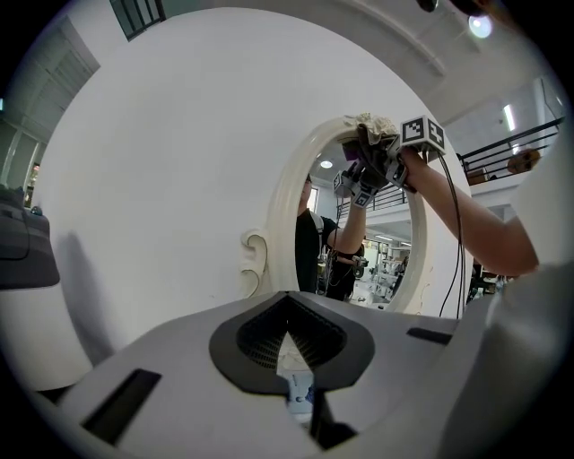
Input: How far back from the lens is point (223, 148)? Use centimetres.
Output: 24.2
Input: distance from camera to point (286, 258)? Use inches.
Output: 9.2
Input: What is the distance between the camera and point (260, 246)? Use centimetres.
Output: 23.1
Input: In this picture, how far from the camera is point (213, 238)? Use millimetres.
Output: 237
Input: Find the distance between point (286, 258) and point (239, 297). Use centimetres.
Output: 11.8
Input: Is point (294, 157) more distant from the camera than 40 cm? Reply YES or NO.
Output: NO
